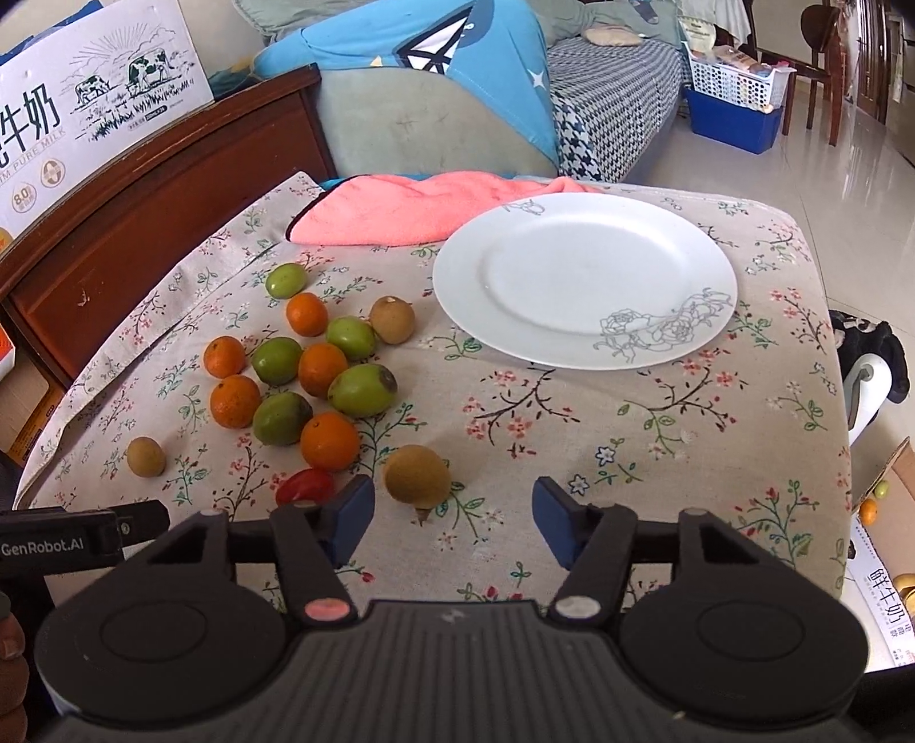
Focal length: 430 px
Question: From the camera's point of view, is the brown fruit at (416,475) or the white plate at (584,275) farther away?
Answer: The white plate.

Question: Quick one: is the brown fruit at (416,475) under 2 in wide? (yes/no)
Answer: Yes.

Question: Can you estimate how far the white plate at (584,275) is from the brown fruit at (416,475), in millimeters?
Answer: Around 183 mm.

